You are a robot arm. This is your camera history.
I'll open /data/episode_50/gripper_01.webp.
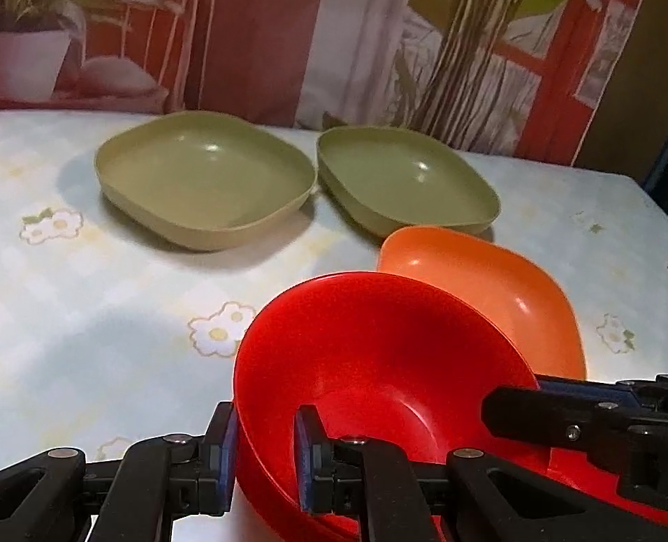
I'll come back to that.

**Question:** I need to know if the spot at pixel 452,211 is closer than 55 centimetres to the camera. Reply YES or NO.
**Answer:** YES

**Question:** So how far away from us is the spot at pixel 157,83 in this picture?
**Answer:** about 50.8 centimetres

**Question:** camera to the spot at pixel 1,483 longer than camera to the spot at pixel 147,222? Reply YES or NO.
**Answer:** NO

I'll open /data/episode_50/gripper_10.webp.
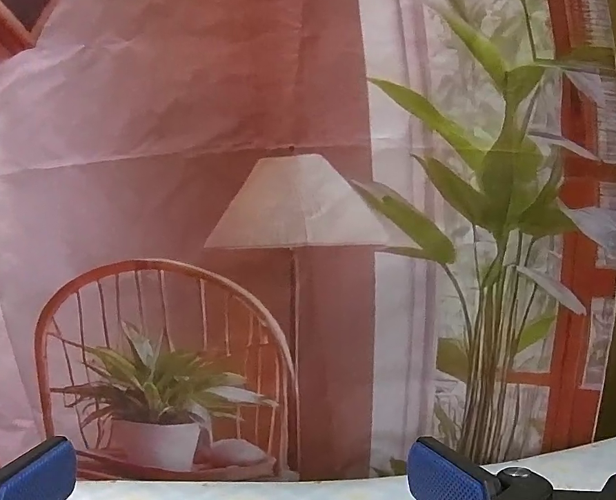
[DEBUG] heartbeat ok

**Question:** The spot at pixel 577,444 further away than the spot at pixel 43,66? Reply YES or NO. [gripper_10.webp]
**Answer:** YES

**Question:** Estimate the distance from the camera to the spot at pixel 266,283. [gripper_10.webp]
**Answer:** about 66.2 centimetres

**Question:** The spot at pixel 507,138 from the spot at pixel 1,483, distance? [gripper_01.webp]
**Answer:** about 63.3 centimetres

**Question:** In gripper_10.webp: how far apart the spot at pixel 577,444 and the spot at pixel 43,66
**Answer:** about 95.1 centimetres

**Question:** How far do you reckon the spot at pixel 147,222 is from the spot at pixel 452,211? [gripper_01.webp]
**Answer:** about 23.9 centimetres

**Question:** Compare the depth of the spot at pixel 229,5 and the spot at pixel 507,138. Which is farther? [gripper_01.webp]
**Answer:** the spot at pixel 507,138

